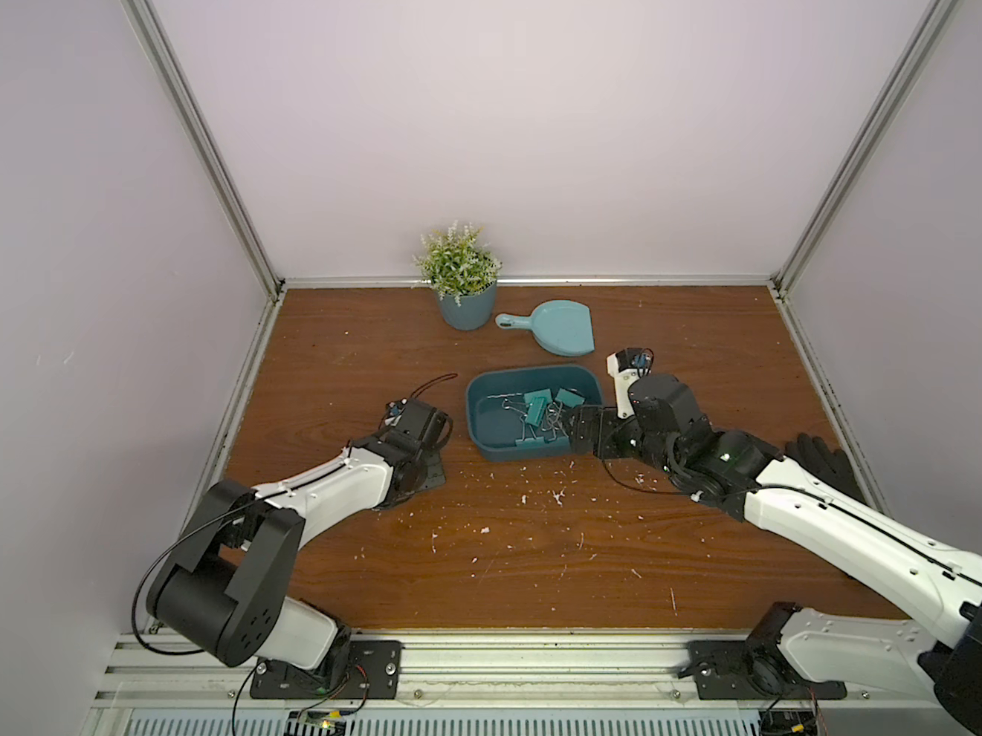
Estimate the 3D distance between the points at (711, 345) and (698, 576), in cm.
47.1
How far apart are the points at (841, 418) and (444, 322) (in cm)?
81.8
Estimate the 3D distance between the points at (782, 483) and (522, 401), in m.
0.552
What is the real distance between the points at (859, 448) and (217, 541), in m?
1.077
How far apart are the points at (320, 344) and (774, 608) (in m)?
0.915
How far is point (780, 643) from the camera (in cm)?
63.0
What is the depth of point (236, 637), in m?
0.430
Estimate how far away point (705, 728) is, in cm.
70.8
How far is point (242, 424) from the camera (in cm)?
102.0
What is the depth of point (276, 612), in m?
0.475
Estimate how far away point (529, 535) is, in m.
0.871
